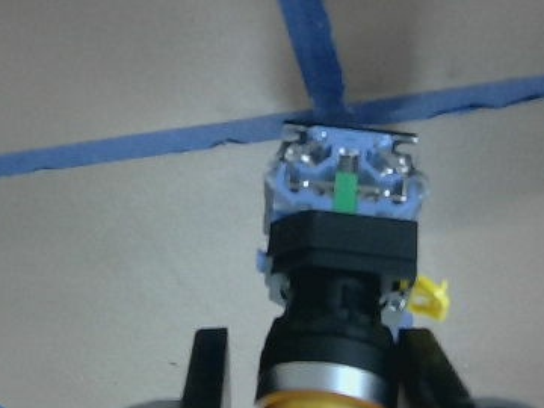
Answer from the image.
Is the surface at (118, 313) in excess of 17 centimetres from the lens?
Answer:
yes
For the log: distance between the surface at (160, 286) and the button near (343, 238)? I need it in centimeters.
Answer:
13.9 centimetres
